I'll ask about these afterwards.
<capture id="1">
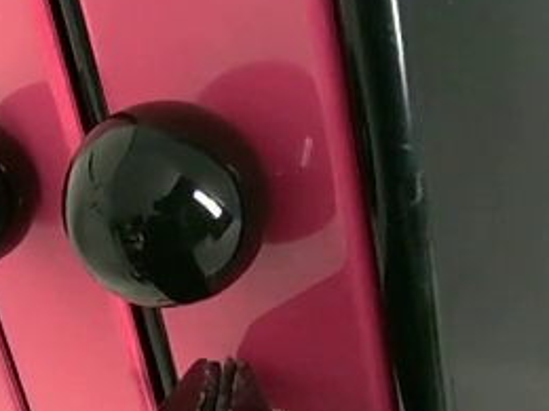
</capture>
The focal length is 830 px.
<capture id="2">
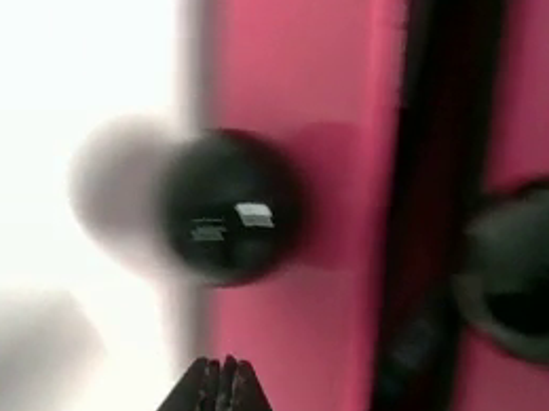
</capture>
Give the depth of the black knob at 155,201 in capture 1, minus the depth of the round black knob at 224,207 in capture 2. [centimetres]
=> -3.4 cm
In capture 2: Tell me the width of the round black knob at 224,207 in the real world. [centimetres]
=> 2.6 cm
